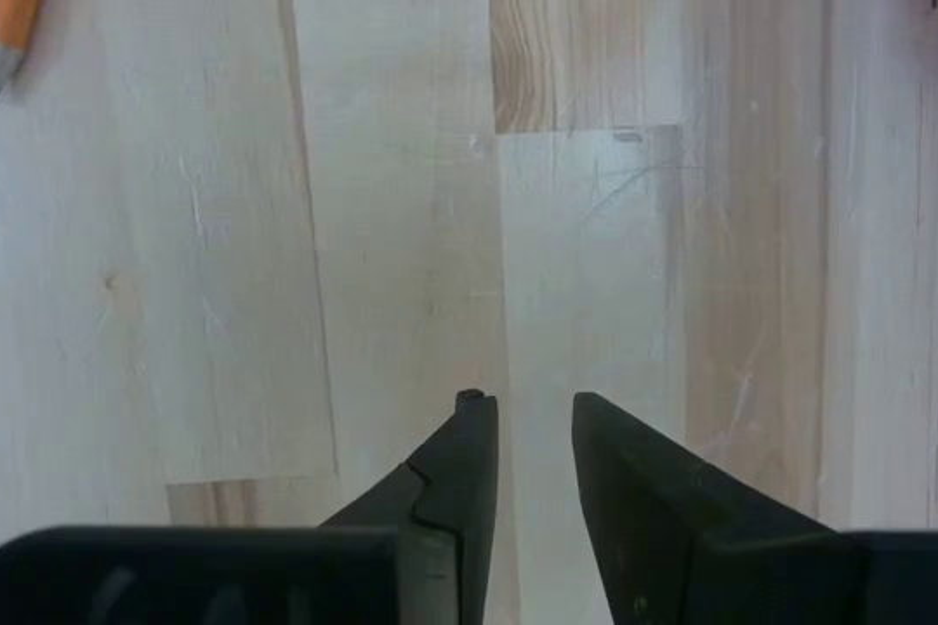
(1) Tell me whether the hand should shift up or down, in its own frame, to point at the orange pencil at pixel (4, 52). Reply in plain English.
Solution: To aim directly at the orange pencil at pixel (4, 52), the end effector must shift, in its own frame, up.
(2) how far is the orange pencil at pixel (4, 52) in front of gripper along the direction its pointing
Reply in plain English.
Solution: Along the tool axis, the orange pencil at pixel (4, 52) sits beyond the tool tip by 3.9 centimetres.
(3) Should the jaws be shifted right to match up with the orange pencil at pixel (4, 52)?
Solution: no
